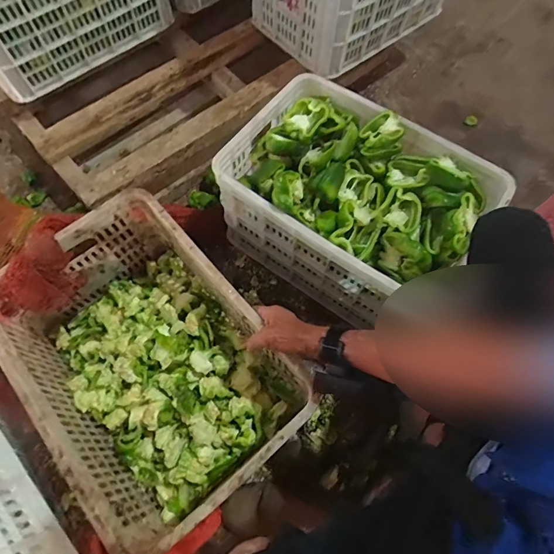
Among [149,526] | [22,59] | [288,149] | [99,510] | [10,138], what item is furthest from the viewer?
[10,138]

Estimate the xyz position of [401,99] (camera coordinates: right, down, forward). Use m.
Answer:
(0.434, -0.619, 1.337)

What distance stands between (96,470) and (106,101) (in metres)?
0.83

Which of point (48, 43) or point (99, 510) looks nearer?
point (99, 510)

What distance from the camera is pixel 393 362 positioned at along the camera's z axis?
487 millimetres

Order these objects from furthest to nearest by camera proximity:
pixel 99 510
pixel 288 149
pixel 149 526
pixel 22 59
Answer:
pixel 22 59
pixel 288 149
pixel 149 526
pixel 99 510

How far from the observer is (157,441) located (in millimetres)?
684

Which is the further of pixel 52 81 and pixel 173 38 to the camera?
pixel 173 38

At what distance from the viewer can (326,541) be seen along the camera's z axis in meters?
0.36

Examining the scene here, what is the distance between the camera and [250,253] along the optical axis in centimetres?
97.0

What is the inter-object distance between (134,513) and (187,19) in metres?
1.26

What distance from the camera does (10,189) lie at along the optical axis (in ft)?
3.45

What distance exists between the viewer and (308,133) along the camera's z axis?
736mm

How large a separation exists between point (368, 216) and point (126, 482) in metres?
0.63

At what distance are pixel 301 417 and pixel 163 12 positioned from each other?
109.6 cm

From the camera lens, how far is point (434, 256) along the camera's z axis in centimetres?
73.7

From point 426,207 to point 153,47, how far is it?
1.02m

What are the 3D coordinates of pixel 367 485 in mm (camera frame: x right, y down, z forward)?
(178, 411, 755)

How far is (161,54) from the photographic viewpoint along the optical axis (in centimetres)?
122.9

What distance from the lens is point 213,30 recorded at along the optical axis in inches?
46.38

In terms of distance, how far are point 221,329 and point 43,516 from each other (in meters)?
0.37

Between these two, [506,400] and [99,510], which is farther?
[99,510]

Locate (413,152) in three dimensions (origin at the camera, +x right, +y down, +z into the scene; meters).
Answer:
(0.293, -0.267, 0.823)
